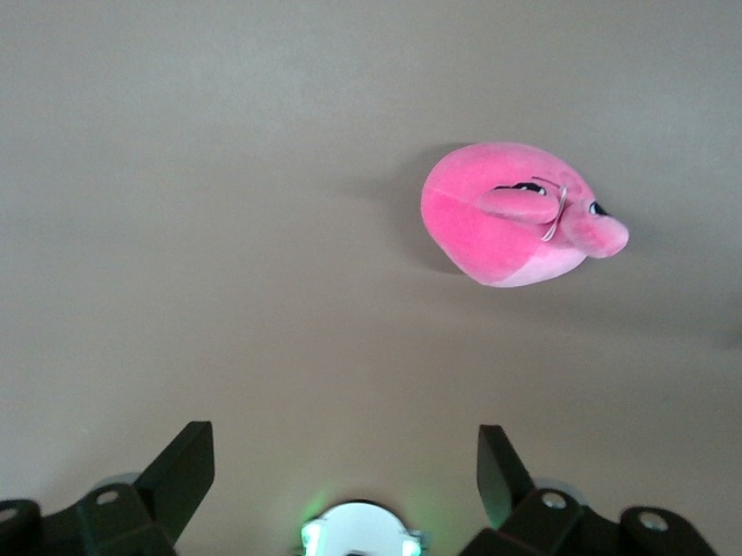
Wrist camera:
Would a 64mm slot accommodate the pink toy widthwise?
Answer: No.
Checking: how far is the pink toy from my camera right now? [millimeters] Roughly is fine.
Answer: ~364mm.
